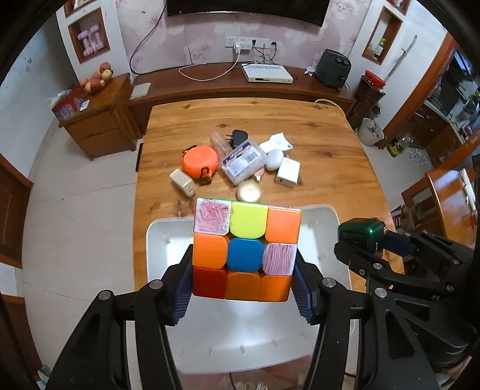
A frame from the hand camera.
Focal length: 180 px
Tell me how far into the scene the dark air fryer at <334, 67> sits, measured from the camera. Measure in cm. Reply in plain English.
The distance between the lens and the dark air fryer at <334, 67> is 96.0 centimetres.

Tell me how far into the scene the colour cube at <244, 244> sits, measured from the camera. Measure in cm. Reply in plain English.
The distance between the lens and the colour cube at <244, 244> is 8.7 centimetres.

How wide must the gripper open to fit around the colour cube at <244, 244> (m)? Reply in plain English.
In reality, the colour cube at <244, 244> is 0.051 metres wide.

